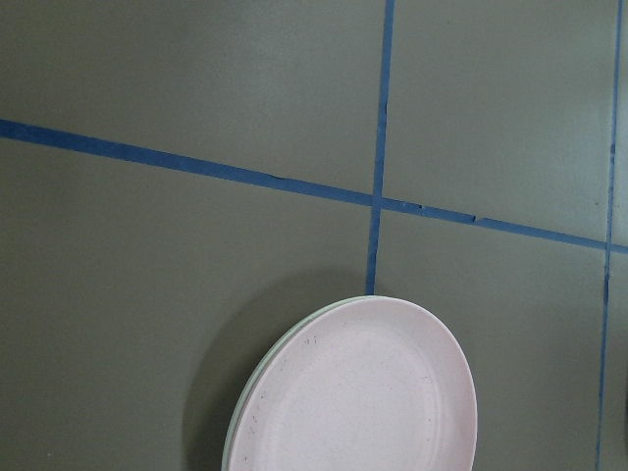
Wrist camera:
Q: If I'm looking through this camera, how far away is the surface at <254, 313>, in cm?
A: About 33 cm
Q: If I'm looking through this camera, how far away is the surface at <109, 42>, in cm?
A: About 28 cm
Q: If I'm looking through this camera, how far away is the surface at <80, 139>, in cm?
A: About 27 cm
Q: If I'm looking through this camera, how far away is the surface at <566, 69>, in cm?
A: About 55 cm
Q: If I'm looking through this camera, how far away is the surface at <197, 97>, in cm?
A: About 31 cm
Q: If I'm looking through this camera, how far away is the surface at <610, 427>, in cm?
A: About 61 cm
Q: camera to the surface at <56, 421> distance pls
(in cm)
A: About 26 cm
